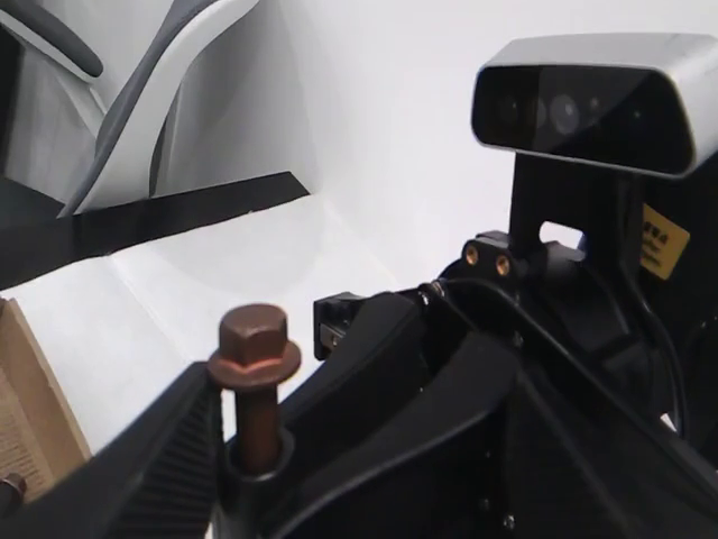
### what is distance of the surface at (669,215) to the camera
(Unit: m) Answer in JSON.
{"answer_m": 0.155}

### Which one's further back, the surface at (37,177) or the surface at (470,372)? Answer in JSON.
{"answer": "surface at (37,177)"}

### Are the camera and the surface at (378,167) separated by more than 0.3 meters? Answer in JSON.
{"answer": true}

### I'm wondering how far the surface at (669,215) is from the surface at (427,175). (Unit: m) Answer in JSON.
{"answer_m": 0.384}

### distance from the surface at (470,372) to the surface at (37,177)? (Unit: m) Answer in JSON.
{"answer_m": 0.972}

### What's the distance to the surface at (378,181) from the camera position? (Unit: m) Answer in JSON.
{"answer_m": 0.564}

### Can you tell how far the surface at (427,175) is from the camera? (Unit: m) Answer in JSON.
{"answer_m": 0.534}

